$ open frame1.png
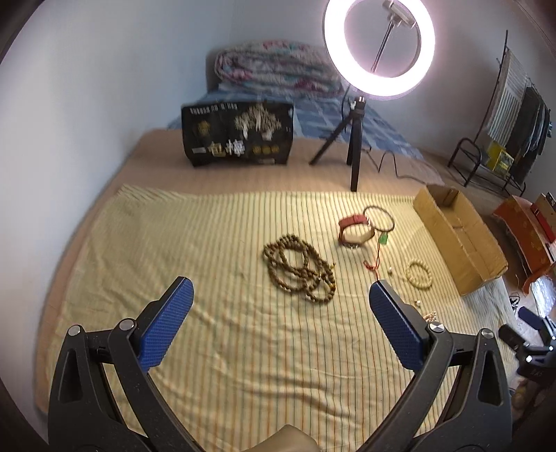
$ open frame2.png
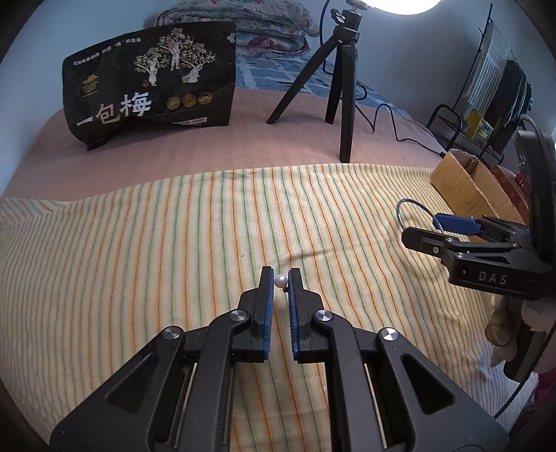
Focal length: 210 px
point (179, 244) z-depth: 0.14 meters
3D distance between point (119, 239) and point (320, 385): 0.18 meters
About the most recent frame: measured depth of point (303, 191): 0.20 meters
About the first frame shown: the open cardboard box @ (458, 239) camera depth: 0.29 meters
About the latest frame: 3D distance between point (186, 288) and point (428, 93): 2.33 meters
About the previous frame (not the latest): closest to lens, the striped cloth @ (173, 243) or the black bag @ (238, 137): the striped cloth
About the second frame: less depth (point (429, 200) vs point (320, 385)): point (320, 385)
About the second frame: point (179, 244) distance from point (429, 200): 0.30 meters
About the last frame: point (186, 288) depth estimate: 0.12 meters
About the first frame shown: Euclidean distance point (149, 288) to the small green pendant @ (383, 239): 0.39 meters
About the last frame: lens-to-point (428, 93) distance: 1.40 meters
